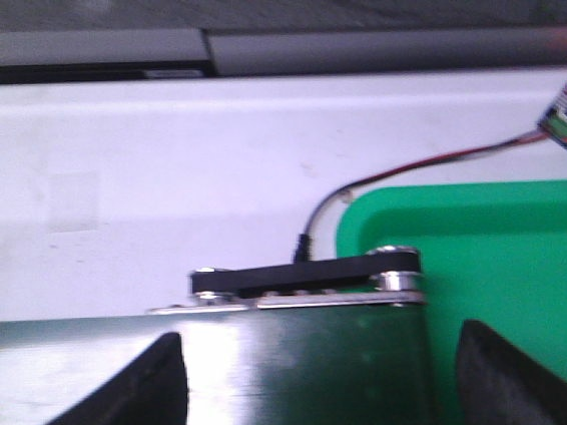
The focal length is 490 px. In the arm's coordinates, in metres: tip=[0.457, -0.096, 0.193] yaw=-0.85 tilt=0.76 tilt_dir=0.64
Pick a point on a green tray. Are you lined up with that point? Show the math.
Green tray: at (537, 260)
Spot straight below the gripper: (312, 398)
Offset right in the image ~ 0.141 m
Offset up in the image ~ 0.084 m
Image right, in the arm's axes = (cos(yaw), sin(yaw)) = (cos(-0.85), sin(-0.85)) = (0.660, -0.751)
Image up, in the arm's axes = (-sin(yaw), cos(yaw)) = (0.751, 0.660)
Move = offset right * image right + offset up * image up = 0.141 * (0.660, -0.751) + 0.084 * (0.751, 0.660) = (0.156, -0.050) m
New position = tip + move = (0.457, -0.096) + (0.156, -0.050) = (0.613, -0.146) m
Distance to move = sqrt(0.156**2 + (-0.050)**2) = 0.164 m
Lined up (within 0.02 m)? 0.164 >= 0.02, so no
